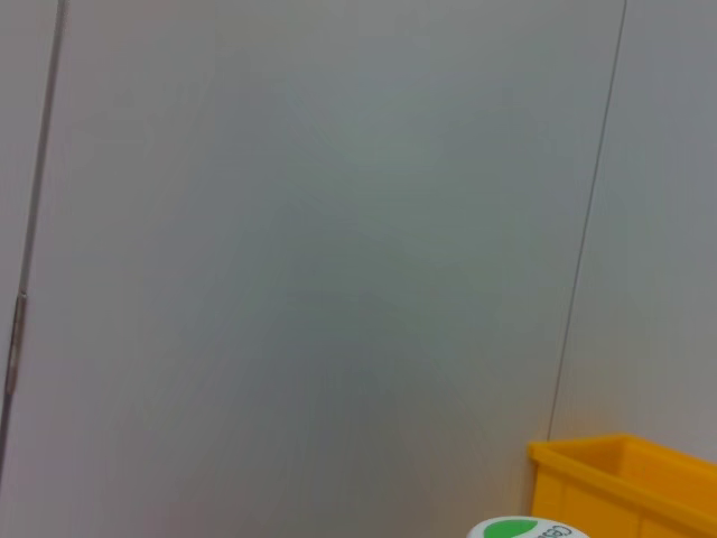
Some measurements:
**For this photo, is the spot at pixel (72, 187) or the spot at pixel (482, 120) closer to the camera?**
The spot at pixel (72, 187).

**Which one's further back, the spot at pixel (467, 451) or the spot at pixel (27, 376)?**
The spot at pixel (467, 451).

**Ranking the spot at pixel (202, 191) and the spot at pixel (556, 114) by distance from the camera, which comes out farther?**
The spot at pixel (556, 114).

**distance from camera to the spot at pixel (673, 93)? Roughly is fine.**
583 mm.

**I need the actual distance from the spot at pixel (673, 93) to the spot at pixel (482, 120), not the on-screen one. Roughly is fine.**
237 mm.

